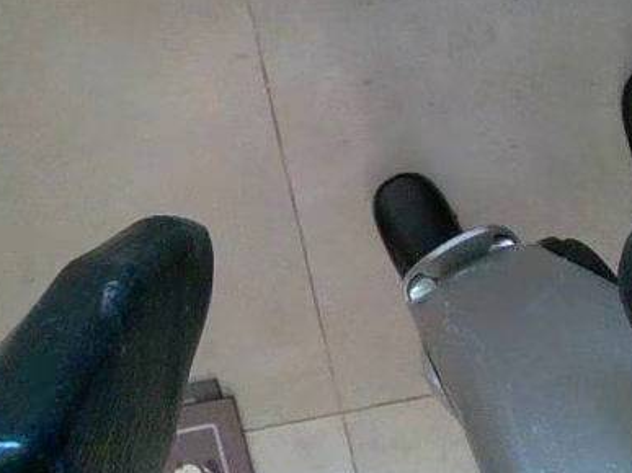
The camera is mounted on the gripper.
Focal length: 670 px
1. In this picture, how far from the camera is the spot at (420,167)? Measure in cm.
Approximately 62.1cm.
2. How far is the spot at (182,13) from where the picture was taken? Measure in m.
Approximately 0.619m.
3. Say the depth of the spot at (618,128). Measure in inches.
Approximately 23.5in.
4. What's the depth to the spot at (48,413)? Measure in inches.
Approximately 2.4in.
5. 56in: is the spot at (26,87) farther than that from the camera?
No.
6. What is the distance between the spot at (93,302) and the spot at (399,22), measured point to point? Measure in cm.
Approximately 57.6cm.
